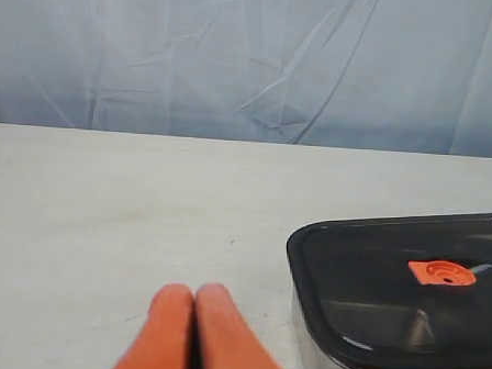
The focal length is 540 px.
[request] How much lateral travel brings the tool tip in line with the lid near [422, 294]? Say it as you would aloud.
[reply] Fourteen centimetres to the right.
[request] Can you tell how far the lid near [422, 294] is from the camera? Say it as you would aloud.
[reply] Thirty-three centimetres.
